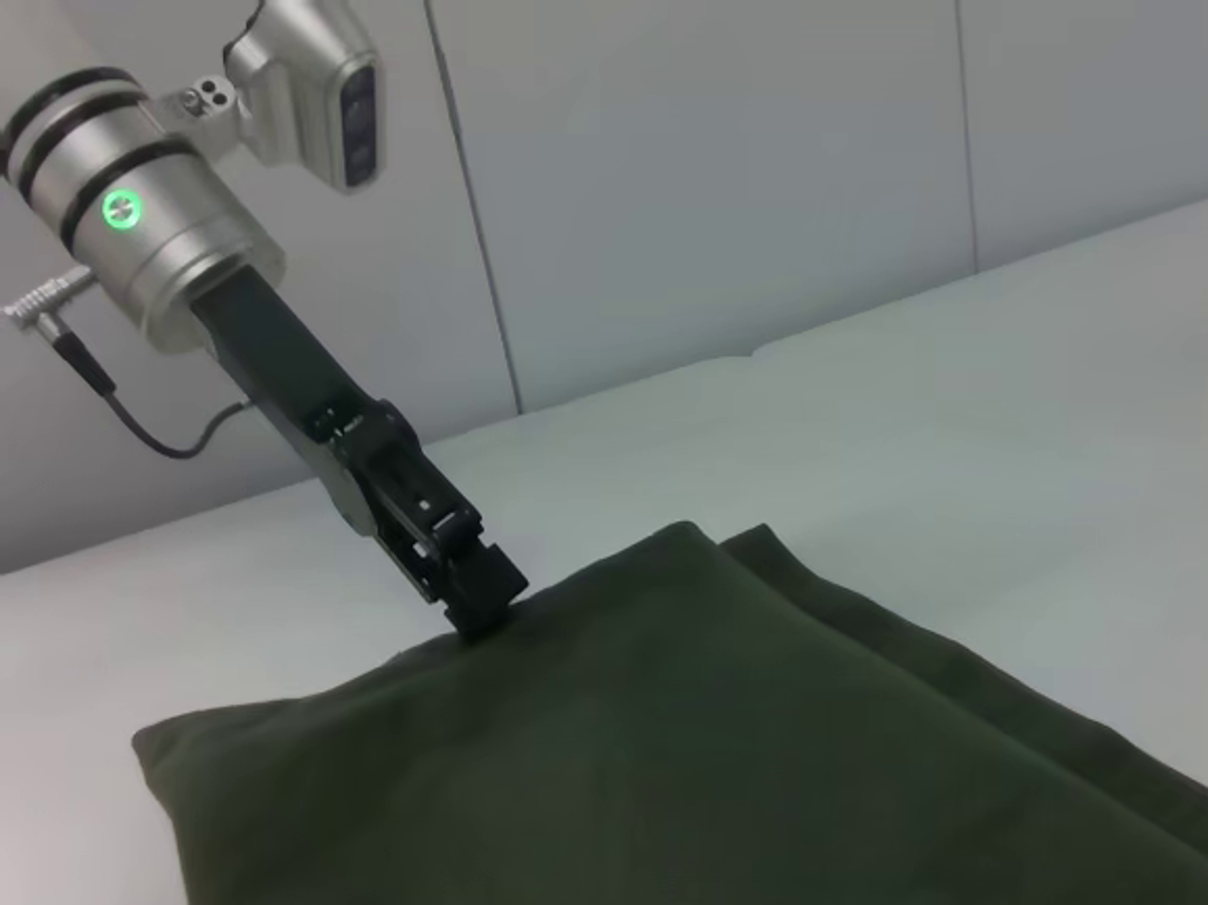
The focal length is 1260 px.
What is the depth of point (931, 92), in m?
0.91
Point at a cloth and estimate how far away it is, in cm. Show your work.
Position in the image: (712, 780)
Edge pixels: (142, 763), (1156, 763)
Size in the image = 1156 - 142 = 1014 px
Actual size ≈ 34.3 cm
Depth = focal length * actual size / size in the image = 1260 * 34.3 / 1014 = 42.6 cm
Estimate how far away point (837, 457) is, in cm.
64.5
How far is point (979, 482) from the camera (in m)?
0.58
